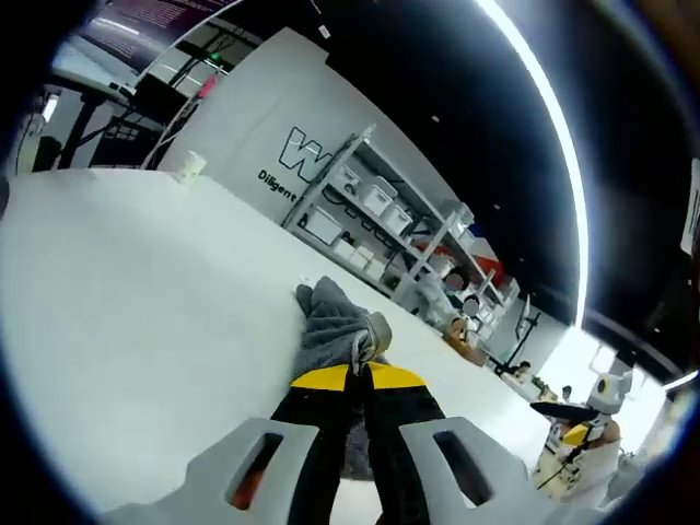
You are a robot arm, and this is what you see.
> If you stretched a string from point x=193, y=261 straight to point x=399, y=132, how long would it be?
3.22 m.
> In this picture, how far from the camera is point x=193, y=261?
0.24 m.
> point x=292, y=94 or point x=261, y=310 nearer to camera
Point x=261, y=310.
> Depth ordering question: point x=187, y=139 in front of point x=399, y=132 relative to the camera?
Yep.
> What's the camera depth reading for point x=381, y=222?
2.38 m.
